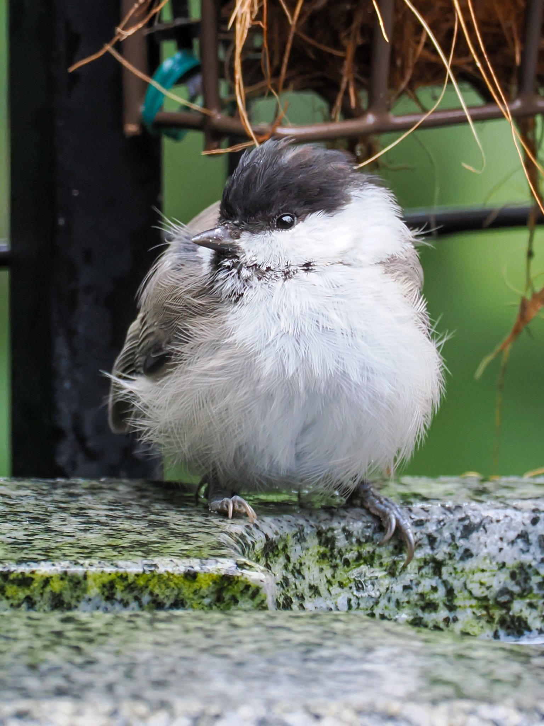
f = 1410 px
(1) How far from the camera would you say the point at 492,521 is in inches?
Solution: 11.1
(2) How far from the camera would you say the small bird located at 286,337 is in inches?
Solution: 11.2
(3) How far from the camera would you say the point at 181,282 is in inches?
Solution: 12.2
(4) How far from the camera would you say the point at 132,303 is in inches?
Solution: 13.2
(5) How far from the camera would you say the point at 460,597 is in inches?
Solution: 10.9
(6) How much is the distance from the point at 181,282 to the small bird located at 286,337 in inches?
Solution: 1.4
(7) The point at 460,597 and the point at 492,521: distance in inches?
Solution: 0.7
